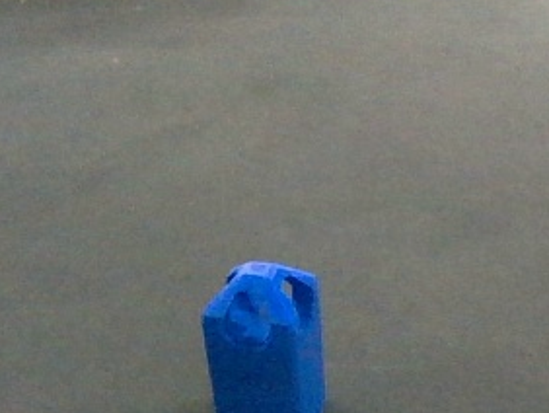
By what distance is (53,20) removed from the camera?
1.279 metres

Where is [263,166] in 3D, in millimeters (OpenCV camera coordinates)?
(-8, -36, 733)

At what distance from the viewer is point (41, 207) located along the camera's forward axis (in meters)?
0.678

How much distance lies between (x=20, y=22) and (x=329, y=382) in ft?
3.293

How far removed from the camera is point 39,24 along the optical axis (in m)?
1.255

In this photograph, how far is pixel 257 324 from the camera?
363 millimetres

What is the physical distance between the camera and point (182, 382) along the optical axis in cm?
44.9

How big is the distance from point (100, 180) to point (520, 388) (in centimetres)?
43.5

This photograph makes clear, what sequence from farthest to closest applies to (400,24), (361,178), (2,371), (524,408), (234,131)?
(400,24), (234,131), (361,178), (2,371), (524,408)

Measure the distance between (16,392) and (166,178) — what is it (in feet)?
0.976

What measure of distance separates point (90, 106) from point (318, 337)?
1.933ft

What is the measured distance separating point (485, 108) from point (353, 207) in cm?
29.3

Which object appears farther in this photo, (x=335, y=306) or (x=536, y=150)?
(x=536, y=150)

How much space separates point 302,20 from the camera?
1.223 metres

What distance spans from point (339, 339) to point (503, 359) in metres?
0.100

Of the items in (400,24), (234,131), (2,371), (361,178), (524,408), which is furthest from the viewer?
(400,24)

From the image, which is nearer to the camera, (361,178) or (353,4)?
(361,178)

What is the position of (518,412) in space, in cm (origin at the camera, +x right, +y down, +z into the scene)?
(13.2, 11.1, 40.2)

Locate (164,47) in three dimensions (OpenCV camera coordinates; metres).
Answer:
(-0.145, -0.215, 1.119)

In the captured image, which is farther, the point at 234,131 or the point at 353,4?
the point at 353,4

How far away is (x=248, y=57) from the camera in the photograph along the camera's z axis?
3.475 feet

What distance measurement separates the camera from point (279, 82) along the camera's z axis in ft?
3.156

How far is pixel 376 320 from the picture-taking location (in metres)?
0.492
